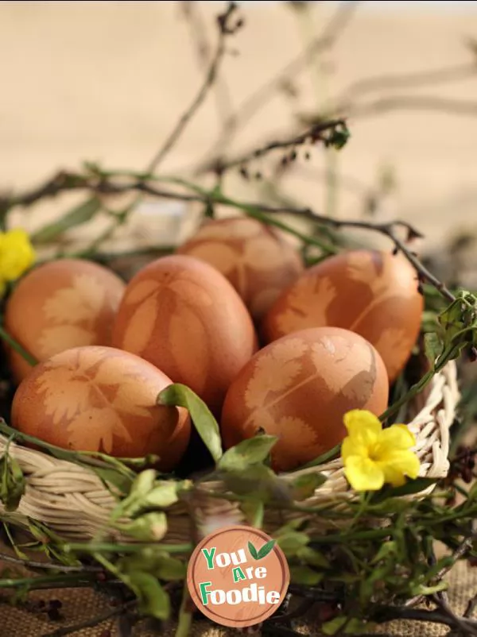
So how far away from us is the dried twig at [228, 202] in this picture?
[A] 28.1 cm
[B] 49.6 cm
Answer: [B] 49.6 cm
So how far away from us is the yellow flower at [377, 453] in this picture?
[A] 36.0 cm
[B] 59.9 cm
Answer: [A] 36.0 cm
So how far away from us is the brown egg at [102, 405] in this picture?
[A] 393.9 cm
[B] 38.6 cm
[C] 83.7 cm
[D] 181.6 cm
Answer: [B] 38.6 cm
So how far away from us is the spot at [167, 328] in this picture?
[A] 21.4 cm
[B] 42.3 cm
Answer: [B] 42.3 cm
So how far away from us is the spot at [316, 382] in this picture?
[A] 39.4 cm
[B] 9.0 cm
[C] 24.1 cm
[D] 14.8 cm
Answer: [A] 39.4 cm
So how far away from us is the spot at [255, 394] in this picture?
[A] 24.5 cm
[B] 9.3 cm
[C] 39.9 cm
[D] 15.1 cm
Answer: [C] 39.9 cm
